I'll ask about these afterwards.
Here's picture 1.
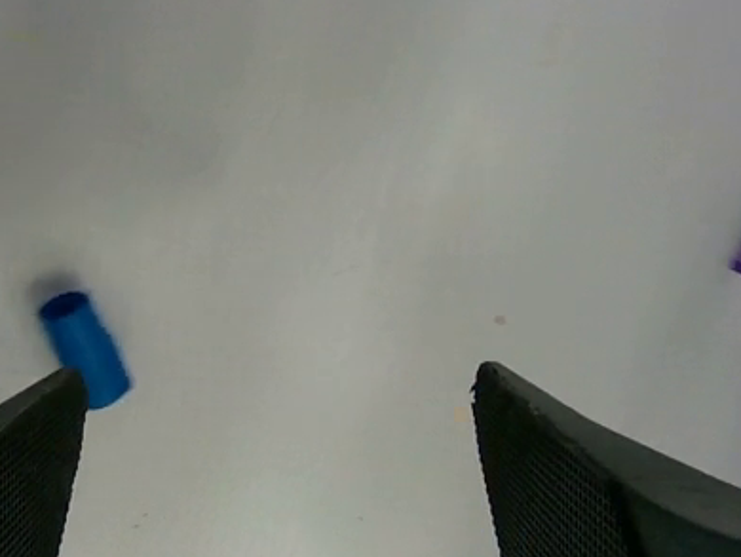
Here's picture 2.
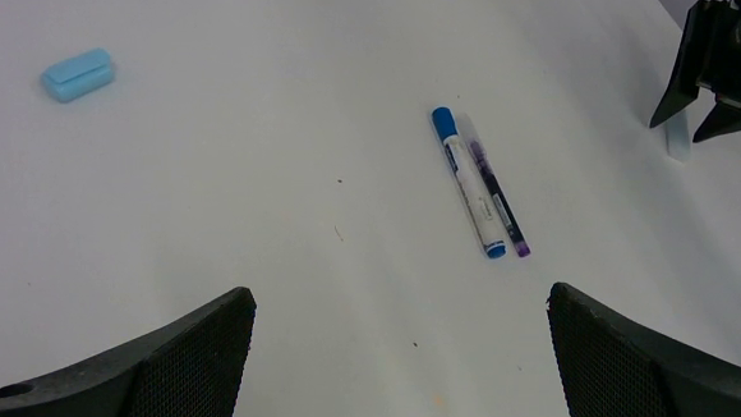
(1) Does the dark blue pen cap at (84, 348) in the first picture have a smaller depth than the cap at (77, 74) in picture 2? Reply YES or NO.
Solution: YES.
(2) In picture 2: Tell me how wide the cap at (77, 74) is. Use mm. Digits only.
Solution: 25
